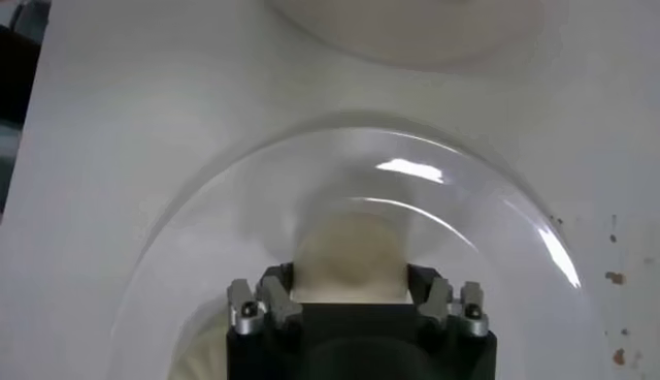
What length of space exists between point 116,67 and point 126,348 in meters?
0.200

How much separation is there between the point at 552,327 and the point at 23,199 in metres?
0.382

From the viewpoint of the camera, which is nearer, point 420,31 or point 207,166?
point 207,166

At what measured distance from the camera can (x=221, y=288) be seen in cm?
22.8

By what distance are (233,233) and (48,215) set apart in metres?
0.132

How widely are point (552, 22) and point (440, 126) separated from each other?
5.48 inches

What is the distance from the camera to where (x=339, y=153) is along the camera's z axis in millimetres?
240

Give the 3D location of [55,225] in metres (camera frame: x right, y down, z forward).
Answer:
(-0.194, 0.022, 0.235)

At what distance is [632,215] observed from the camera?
0.262 meters

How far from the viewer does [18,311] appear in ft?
0.738

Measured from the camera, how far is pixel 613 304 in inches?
9.85

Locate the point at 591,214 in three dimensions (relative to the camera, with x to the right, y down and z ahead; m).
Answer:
(0.198, 0.015, 0.260)

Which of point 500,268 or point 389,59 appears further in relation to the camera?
point 389,59

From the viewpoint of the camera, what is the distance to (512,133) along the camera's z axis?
267mm

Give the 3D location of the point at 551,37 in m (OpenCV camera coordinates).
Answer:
(0.182, -0.131, 0.284)

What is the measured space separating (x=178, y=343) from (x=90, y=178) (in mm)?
133

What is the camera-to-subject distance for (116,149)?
24.7 cm

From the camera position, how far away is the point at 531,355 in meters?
0.238

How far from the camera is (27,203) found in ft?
0.775

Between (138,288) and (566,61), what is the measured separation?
0.364 meters

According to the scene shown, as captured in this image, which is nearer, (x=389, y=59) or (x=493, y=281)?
(x=493, y=281)
